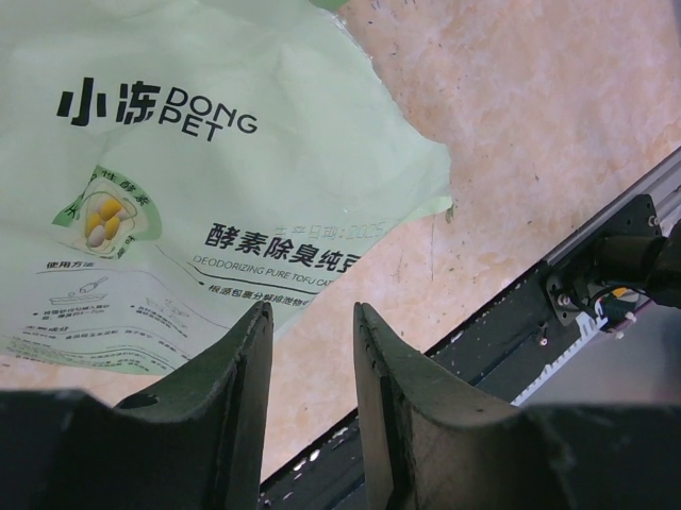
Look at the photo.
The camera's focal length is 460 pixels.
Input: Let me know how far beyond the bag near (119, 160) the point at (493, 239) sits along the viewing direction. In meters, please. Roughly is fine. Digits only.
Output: 0.35
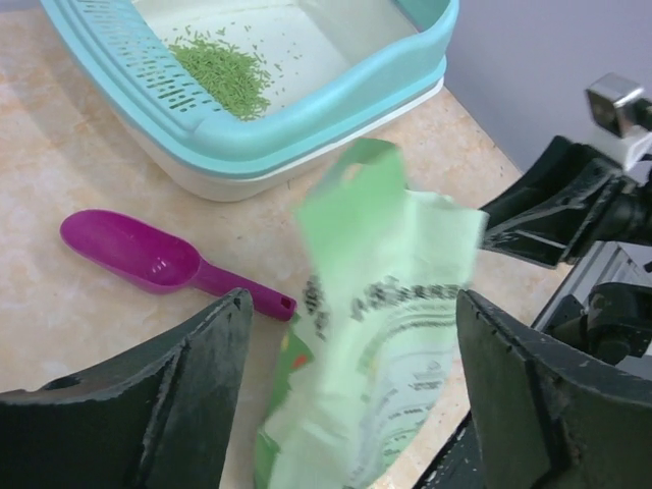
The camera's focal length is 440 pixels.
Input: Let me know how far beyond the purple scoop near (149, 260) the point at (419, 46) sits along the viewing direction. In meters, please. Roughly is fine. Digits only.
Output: 0.08
